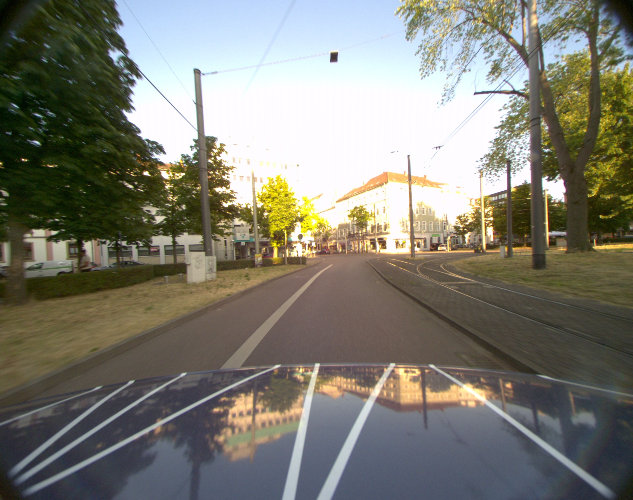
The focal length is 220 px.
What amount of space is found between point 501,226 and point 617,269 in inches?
1582

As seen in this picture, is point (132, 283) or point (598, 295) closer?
point (598, 295)

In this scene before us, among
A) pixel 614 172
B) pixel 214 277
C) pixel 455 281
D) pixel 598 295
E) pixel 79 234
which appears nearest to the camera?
pixel 598 295

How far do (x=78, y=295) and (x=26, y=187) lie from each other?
4056 mm

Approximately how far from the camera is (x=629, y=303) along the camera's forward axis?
508cm

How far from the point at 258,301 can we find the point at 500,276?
9782 millimetres

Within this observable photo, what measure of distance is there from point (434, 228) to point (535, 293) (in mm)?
60515

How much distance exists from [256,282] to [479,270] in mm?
11415

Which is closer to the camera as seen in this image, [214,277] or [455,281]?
[455,281]

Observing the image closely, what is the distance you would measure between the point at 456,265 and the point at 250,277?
14.1 metres

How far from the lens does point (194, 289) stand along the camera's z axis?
8.81 m

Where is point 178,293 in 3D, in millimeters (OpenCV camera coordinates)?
(-5111, 1485, 8148)

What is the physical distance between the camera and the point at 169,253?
33286 millimetres

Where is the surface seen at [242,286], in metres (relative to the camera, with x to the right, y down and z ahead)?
(-3.30, 1.49, 9.76)

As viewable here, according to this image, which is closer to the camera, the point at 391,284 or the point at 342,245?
the point at 391,284

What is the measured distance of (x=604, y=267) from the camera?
8.30 metres

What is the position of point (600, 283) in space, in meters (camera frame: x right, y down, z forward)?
(8.25, 0.91, 6.48)

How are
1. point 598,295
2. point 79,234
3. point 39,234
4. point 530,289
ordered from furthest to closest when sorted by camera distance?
point 39,234 > point 79,234 > point 530,289 > point 598,295

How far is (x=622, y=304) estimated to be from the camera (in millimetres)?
5082

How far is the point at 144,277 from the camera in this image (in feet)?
37.2

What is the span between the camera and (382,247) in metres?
57.1

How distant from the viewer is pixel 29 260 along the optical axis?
26.6m

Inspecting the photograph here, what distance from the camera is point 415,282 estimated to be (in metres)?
9.85
